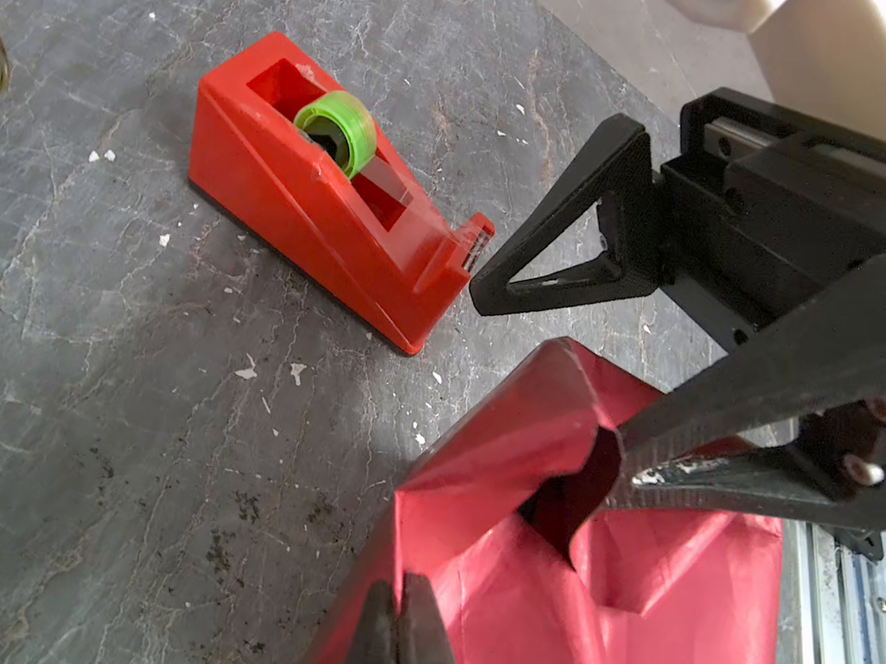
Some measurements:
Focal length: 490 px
1. Moving the paper near (574, 639) so it sits at the red tape dispenser near (330, 220): farther from the camera, or closer to the camera?
Farther.
2. Given that the paper near (574, 639) won't move, must the red tape dispenser near (330, 220) go left or right to reach it?
Right.
3. in the photo, does the paper near (574, 639) have to go down or up to get to the red tape dispenser near (330, 220)?
Up.
